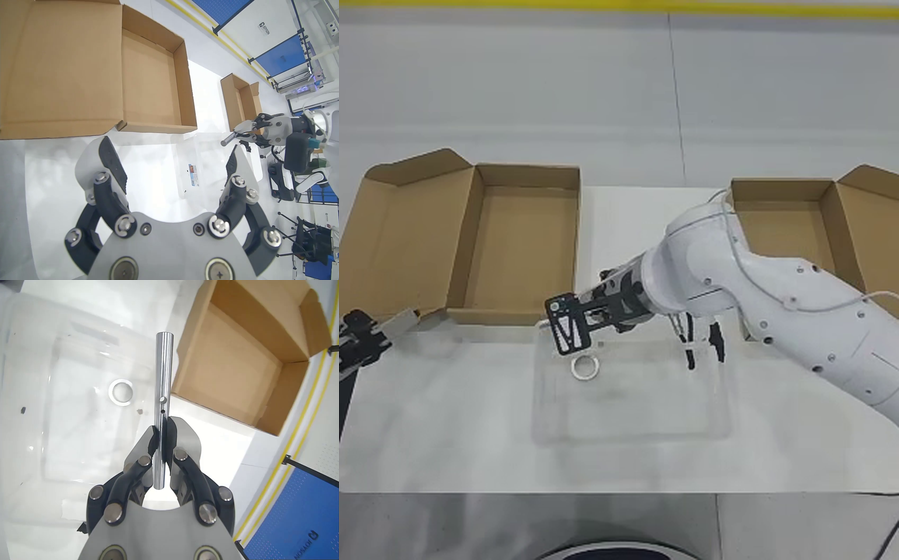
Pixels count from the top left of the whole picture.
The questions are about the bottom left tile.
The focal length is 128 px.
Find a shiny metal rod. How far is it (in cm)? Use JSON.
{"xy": [164, 367], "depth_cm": 10.4}
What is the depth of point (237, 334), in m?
0.284
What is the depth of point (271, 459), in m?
1.486
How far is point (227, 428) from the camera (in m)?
0.349
